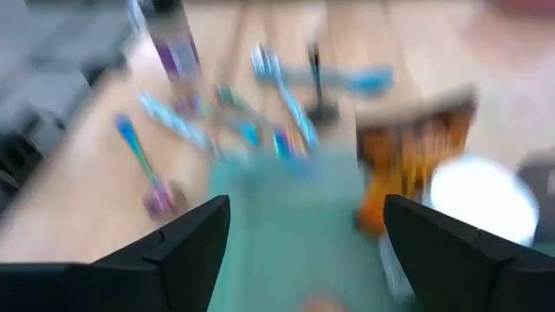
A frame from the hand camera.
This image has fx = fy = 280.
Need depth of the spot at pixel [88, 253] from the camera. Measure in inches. 9.4 inches or so.
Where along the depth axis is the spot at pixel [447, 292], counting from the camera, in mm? Depth: 72 millimeters.
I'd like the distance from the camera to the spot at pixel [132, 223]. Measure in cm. I'd say 25.5 centimeters.
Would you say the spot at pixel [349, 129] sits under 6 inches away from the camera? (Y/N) N
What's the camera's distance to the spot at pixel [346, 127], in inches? Its depth is about 12.5 inches.
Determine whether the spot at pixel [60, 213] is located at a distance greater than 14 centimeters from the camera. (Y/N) Y
